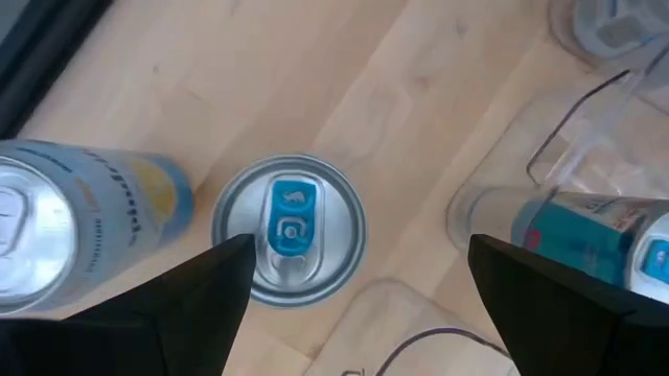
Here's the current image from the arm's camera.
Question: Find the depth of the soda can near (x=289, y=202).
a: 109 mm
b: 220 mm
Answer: a

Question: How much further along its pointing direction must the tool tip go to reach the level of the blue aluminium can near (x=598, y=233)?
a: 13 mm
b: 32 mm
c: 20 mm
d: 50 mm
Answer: b

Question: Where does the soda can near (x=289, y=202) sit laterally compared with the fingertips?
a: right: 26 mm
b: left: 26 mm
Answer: b

